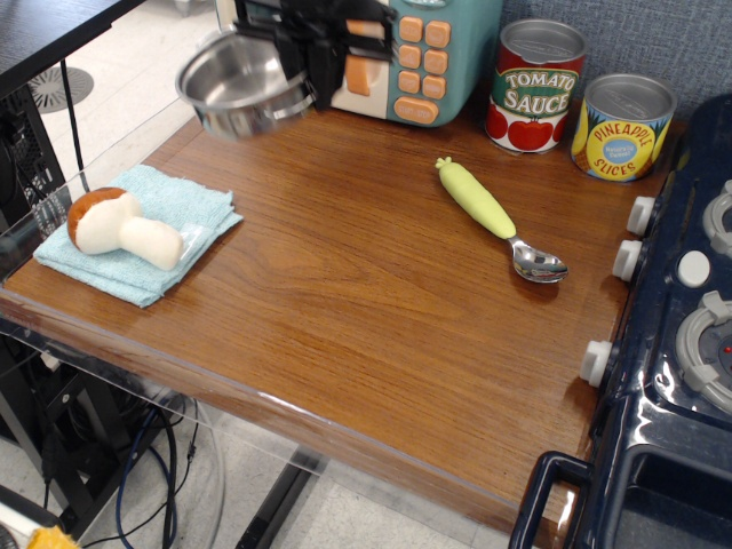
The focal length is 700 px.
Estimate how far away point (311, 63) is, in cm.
43.6
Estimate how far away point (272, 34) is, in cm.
41.5
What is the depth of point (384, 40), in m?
0.394
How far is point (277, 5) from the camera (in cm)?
39.4
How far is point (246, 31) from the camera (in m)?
0.420
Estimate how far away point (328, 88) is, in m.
0.421
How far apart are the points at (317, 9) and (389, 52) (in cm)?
4.6
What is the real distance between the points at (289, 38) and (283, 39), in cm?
0.4
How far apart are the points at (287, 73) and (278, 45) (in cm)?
2.0
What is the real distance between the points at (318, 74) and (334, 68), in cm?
1.2
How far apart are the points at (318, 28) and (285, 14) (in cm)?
2.1
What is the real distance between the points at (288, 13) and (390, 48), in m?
0.060
